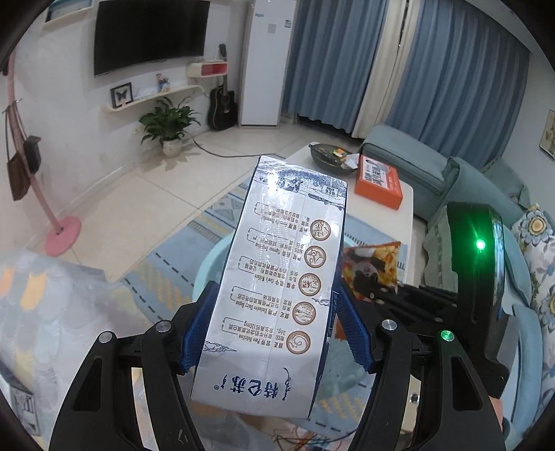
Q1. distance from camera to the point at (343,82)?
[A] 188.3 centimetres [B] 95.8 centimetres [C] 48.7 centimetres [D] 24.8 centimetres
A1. A

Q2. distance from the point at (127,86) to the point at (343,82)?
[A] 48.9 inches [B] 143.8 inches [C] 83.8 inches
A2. C

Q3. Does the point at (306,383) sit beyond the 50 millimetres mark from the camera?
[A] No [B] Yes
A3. B

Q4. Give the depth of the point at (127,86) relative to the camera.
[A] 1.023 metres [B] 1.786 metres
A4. A

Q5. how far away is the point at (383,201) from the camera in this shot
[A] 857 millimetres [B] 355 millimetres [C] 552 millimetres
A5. A

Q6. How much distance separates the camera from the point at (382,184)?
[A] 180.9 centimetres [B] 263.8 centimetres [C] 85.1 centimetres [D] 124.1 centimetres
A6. C

